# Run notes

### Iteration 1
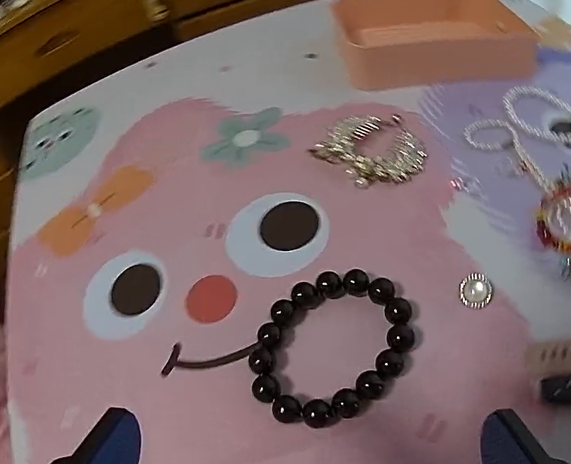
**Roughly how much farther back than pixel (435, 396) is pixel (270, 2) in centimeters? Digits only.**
68.2

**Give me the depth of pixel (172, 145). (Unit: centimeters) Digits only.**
37.3

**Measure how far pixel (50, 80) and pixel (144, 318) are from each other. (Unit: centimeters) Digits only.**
85.9

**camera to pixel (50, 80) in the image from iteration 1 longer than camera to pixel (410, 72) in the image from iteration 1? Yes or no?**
yes

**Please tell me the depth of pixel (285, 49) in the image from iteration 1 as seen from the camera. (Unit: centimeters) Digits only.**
44.3


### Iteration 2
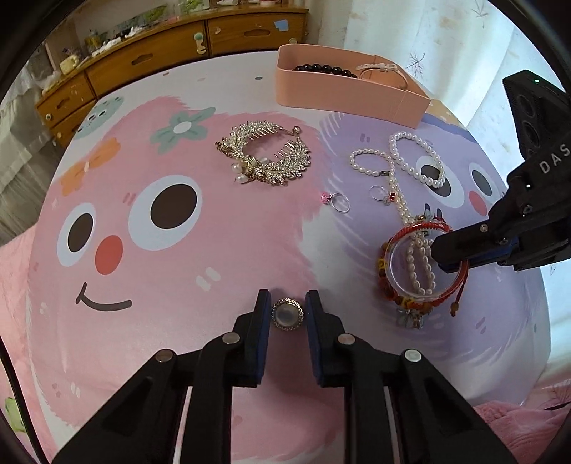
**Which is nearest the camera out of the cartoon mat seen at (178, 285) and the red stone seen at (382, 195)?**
cartoon mat

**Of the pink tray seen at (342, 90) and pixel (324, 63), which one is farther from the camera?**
pixel (324, 63)


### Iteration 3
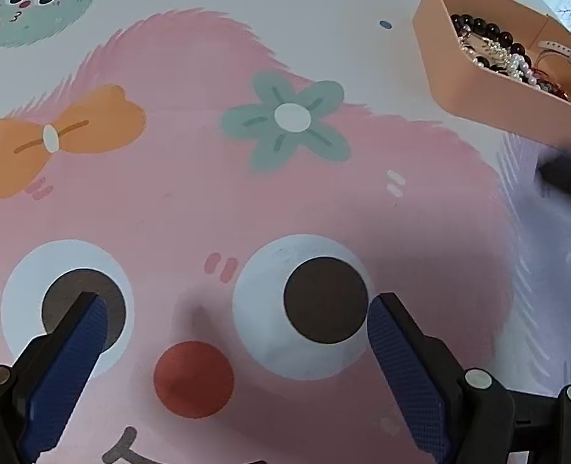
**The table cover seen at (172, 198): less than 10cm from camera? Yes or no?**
no

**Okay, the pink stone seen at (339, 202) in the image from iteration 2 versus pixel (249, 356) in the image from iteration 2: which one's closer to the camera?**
pixel (249, 356) in the image from iteration 2

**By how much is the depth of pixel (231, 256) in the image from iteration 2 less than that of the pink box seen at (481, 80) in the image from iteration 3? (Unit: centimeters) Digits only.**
7.0

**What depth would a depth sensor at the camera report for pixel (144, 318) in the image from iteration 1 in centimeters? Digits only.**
26.7

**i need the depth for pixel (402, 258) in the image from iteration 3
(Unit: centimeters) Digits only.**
19.5

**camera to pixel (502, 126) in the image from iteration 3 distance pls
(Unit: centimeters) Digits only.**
24.8

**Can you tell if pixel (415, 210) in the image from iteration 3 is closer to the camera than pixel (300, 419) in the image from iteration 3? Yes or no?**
no

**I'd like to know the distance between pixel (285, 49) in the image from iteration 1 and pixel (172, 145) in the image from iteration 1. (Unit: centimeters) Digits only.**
17.1

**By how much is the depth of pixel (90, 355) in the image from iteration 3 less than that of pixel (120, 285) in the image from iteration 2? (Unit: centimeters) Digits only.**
3.0

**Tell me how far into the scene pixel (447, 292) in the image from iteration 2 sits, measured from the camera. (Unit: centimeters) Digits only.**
10.4

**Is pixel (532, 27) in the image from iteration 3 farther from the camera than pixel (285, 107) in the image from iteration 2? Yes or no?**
yes

